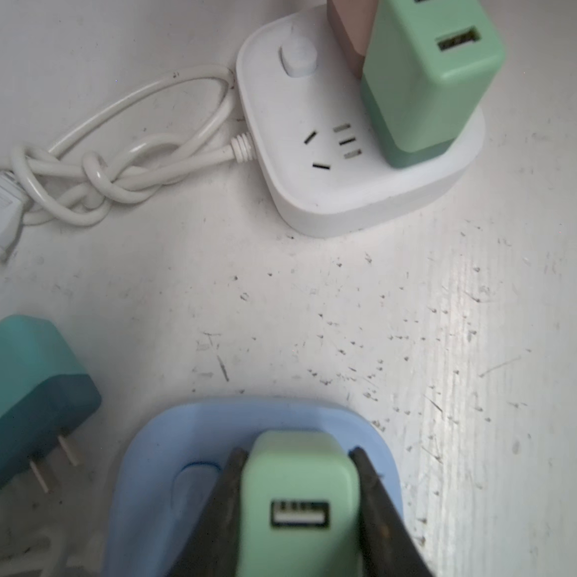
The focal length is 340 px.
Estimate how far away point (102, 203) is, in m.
0.164
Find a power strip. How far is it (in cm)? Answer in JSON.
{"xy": [336, 188], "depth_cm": 13.7}
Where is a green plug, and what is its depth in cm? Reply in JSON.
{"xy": [300, 474], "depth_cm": 7.4}
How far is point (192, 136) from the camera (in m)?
0.163
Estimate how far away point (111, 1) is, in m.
0.201
